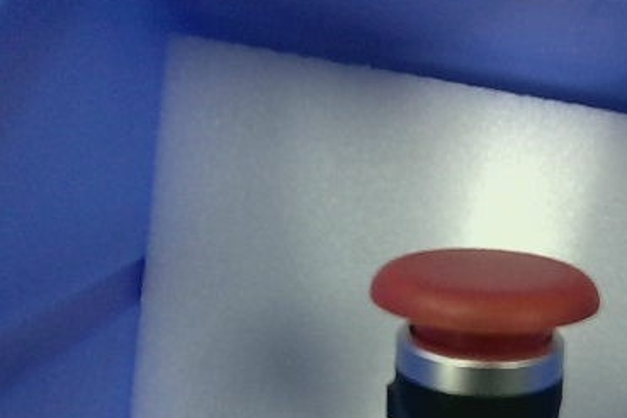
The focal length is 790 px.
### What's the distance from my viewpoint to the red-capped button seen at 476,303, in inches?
5.2 in

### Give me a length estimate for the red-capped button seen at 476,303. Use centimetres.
4.0 cm

